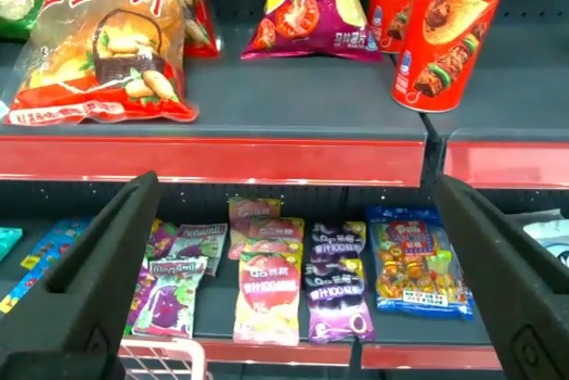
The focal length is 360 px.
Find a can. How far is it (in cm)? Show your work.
Location: (450, 22)
Edge pixels: (404, 40), (474, 60)
Span in the image = √((474 - 404)² + (60 - 40)²) = 73 px
Actual span ≈ 6.1 cm
Depth = focal length × actual span / span in the image = 360 × 6.1 / 73 = 30.1 cm
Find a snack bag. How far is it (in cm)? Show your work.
Location: (306, 27)
Edge pixels: (257, 29), (369, 30)
Span in the image = √((369 - 257)² + (30 - 29)²) = 112 px
Actual span ≈ 12.9 cm
Depth = focal length × actual span / span in the image = 360 × 12.9 / 112 = 41.5 cm
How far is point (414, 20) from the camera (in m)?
0.31
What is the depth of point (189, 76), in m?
0.40
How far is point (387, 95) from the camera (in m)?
0.36
